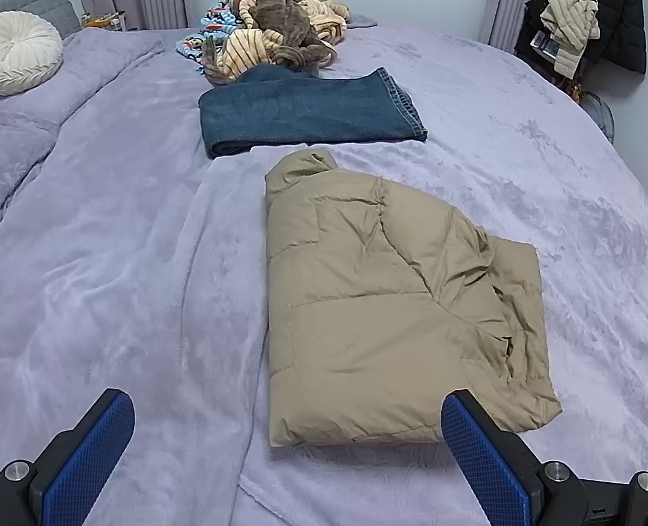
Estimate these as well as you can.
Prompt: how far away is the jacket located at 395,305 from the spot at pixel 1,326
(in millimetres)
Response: I get 492 mm.

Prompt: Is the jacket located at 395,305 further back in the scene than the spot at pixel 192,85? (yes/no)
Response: no

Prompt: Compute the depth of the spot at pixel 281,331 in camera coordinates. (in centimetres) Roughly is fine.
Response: Roughly 34 cm.

